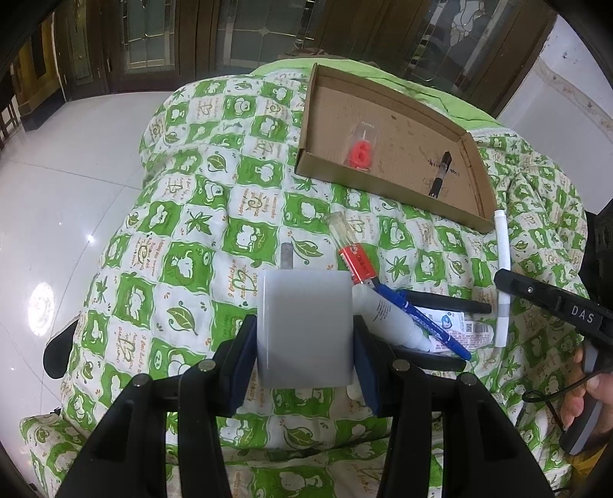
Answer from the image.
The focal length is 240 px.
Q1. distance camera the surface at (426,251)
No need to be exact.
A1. 23 centimetres

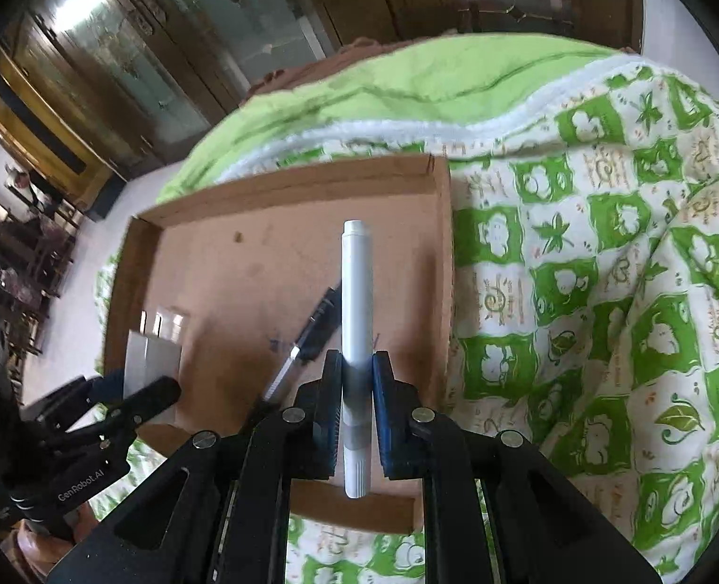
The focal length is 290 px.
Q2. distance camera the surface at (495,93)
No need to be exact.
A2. 16 centimetres

